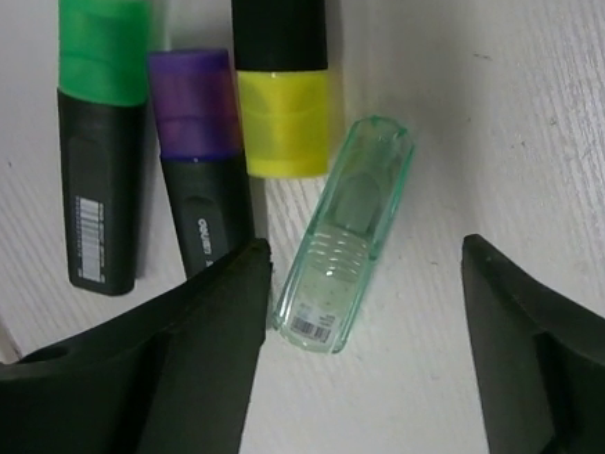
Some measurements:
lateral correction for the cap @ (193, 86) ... Left.
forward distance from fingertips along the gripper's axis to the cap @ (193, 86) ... 43 millimetres.
